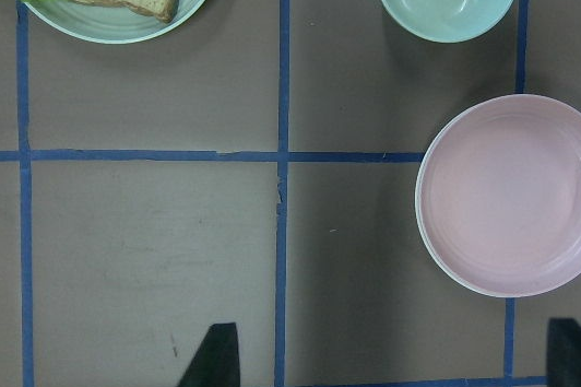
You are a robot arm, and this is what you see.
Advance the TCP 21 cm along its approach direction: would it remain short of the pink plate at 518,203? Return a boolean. True
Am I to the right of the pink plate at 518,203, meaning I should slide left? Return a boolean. False
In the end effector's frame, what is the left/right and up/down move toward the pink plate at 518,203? Right 15.9 cm, then down 3.9 cm
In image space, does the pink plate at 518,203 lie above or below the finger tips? Above
